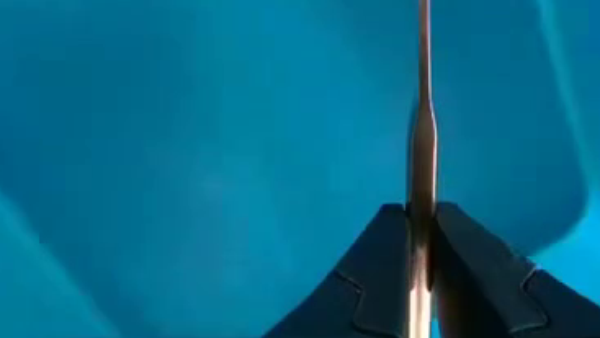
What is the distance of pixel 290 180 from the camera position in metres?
0.160

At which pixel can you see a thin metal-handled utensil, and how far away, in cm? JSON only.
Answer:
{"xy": [424, 48], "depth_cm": 15.1}

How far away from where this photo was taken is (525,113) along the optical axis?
17.0cm

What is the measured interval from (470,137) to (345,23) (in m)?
0.057

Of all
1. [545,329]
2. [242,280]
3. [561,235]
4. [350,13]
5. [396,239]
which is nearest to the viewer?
[545,329]

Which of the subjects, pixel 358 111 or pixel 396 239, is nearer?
pixel 396 239

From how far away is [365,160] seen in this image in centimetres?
16.4

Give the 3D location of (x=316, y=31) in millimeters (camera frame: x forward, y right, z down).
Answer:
(146, 5, -38)

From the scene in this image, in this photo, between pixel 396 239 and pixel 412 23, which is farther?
pixel 412 23

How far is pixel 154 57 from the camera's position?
0.141 metres

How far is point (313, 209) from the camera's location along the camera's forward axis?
0.544 feet

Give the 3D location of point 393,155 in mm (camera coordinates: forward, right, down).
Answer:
(166, 30, -4)

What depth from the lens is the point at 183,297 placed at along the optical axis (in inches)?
6.63

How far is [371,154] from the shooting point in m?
0.164

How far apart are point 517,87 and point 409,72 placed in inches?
1.54

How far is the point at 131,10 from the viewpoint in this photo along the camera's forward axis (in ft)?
0.446

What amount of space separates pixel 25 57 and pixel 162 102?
3.2 centimetres

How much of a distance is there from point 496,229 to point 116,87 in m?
0.131
